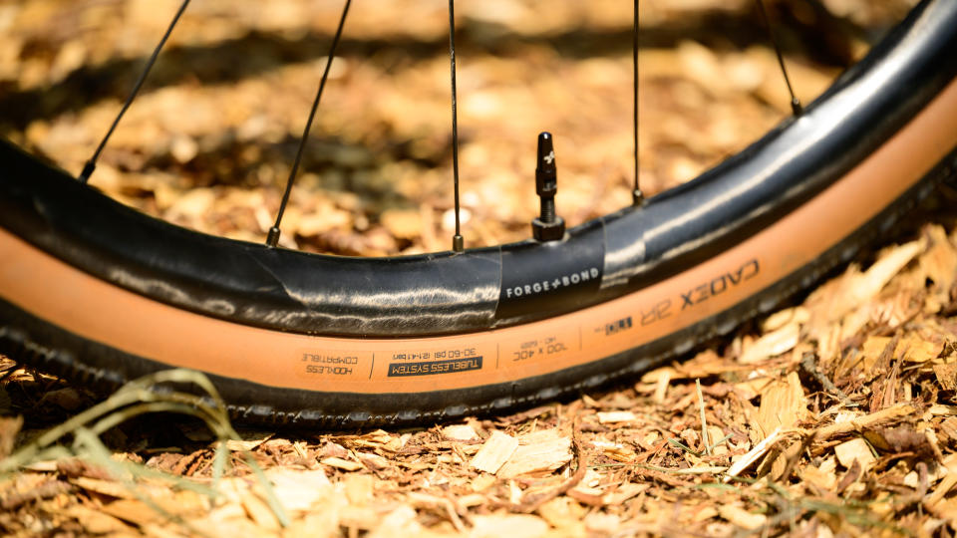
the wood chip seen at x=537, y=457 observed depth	0.393 m
